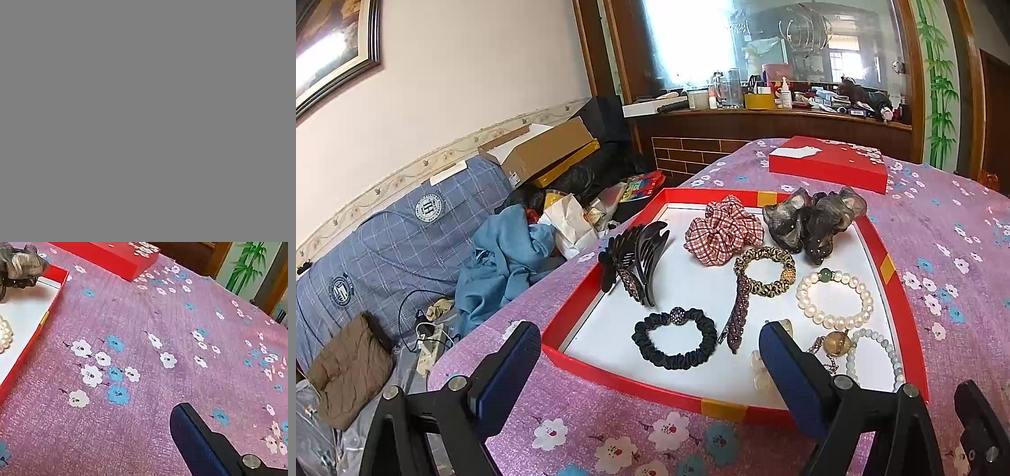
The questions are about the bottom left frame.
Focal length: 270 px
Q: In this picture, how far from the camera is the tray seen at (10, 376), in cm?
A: Approximately 17.8 cm.
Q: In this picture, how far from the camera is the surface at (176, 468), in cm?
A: Approximately 21.5 cm.
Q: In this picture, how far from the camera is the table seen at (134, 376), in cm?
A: Approximately 28.1 cm.
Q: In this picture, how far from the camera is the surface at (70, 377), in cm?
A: Approximately 23.6 cm.
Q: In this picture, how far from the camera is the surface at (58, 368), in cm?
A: Approximately 23.8 cm.
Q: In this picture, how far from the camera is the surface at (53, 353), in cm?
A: Approximately 24.9 cm.
